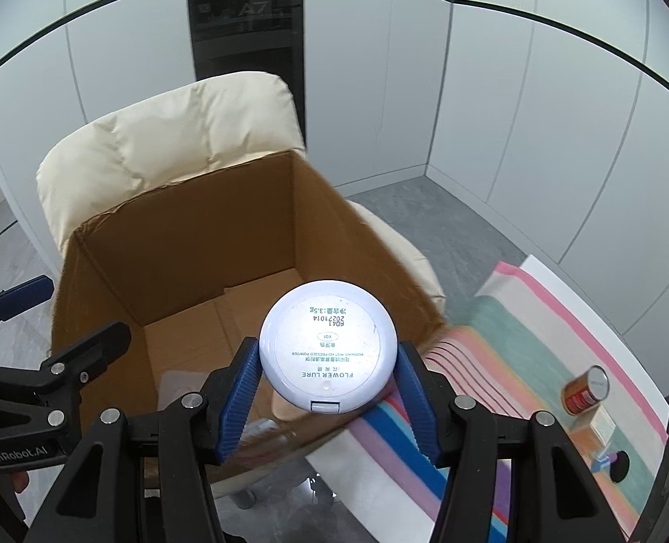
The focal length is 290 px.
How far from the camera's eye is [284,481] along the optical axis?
592mm

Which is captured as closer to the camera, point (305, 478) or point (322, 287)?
point (322, 287)

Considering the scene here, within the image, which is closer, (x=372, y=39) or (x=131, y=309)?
(x=131, y=309)

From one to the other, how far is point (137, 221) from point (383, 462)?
1.288 ft

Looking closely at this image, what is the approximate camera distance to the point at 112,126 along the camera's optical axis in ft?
1.144

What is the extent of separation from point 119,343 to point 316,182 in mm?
255

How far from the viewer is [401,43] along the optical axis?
0.907 meters

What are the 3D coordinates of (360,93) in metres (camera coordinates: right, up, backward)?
(0.109, 0.718, -1.012)

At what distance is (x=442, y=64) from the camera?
42.15 inches

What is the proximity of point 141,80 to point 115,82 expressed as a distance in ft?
0.286

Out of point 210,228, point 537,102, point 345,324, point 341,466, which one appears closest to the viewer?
point 345,324

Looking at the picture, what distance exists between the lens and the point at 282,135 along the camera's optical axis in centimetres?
48.6

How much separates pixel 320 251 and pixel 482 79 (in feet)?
4.022

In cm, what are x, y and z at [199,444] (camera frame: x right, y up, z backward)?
(-3.5, -4.5, -5.9)

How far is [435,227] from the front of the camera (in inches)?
49.58

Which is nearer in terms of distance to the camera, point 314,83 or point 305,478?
point 305,478

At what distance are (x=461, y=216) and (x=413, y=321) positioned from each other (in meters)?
1.259

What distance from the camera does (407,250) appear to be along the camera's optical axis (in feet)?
1.260

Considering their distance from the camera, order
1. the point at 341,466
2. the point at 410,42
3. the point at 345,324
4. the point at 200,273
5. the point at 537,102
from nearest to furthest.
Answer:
the point at 345,324 → the point at 341,466 → the point at 200,273 → the point at 537,102 → the point at 410,42

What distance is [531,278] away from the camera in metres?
0.451

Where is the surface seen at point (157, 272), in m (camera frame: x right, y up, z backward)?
(-0.242, -0.001, -0.345)

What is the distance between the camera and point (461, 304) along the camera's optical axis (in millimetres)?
985

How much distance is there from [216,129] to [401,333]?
0.466 metres
